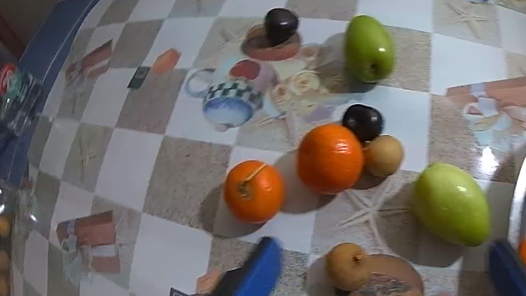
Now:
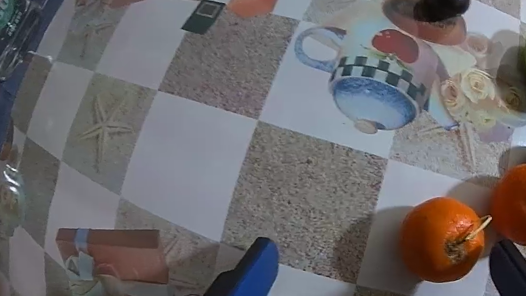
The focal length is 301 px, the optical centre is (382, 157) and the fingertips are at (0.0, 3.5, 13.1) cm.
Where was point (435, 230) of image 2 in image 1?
[233, 178]
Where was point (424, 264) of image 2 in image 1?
[236, 207]
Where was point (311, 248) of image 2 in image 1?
[188, 209]
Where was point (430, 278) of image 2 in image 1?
[248, 220]
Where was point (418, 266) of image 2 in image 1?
[236, 210]
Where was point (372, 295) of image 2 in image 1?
[224, 241]
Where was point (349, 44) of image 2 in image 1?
[216, 77]
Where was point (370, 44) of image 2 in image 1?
[229, 74]
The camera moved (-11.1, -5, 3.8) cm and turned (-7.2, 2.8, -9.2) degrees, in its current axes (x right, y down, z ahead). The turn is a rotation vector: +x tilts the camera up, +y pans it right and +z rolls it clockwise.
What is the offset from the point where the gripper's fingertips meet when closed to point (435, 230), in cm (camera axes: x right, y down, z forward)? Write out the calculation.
Same point in image 1: (233, 178)
Lens distortion: too large to triangulate
Depth by eye ≈ 11.2 cm
Right of the camera = (x - centre x) * depth / focal length = (435 - 382) * 11.2 / 301 = 2.0 cm
Down from the camera = (y - centre y) * depth / focal length = (230 - 157) * 11.2 / 301 = 2.7 cm
Offset = (right, down, depth) - fingertips = (2.0, 2.7, 11.2) - (0.0, 3.5, 13.1) = (2.0, -0.8, -1.9) cm
Between the fingers? maybe
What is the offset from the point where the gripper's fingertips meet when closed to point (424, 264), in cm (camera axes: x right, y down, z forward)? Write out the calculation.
Same point in image 1: (236, 207)
Lens distortion: too large to triangulate
Depth by eye ≈ 11.3 cm
Right of the camera ≈ 1.7 cm
Down from the camera ≈ 4.2 cm
Offset = (right, down, depth) - fingertips = (1.7, 4.2, 11.3) - (0.0, 3.5, 13.1) = (1.7, 0.7, -1.8) cm
Between the fingers? yes
